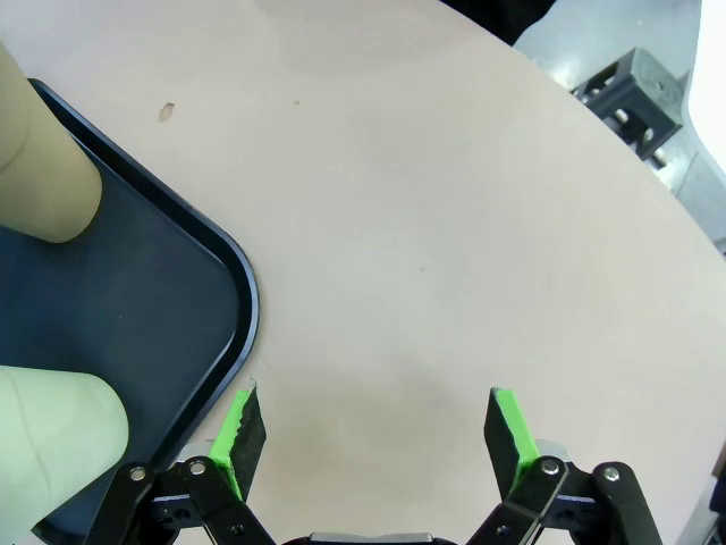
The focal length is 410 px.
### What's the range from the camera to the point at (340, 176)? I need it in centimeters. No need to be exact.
The depth is 26 cm.

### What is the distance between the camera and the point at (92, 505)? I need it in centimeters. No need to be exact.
20 cm from the camera.

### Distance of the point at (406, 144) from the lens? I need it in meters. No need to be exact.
Estimated at 0.27 m.

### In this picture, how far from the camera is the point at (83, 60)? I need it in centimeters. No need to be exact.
25 cm, roughly.

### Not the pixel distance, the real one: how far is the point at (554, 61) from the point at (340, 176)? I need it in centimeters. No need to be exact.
Straight line: 154 cm.

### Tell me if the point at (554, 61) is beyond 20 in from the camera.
yes

